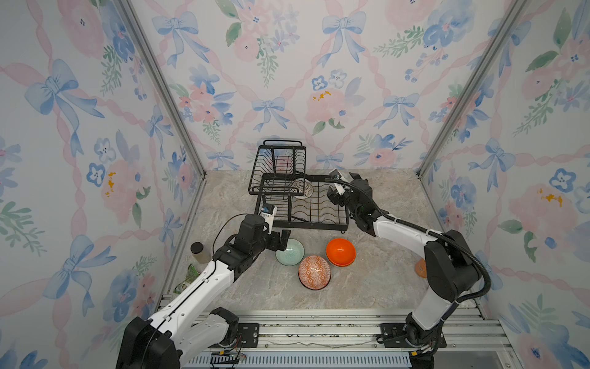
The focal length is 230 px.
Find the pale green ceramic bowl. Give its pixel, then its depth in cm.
(294, 254), 92.3 cm
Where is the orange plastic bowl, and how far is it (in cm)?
(341, 252), 89.5 cm
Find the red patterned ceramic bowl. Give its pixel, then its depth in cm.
(314, 271), 86.7 cm
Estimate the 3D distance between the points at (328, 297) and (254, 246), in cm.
37.8
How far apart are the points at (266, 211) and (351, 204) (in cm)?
28.0
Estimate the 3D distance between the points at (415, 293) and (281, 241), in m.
0.539
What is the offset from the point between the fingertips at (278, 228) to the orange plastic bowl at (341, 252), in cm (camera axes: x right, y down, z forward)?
23.9, 10.7, 7.2
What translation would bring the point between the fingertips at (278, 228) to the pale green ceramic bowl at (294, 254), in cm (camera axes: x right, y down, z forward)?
5.5, 12.0, 10.1
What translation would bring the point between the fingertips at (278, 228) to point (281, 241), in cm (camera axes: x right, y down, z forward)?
2.0, 3.1, -8.9
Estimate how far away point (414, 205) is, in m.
1.103
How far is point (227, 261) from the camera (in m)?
0.557
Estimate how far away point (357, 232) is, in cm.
100.5
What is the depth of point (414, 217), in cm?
106.1
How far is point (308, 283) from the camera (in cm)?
83.2
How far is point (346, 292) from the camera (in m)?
0.847
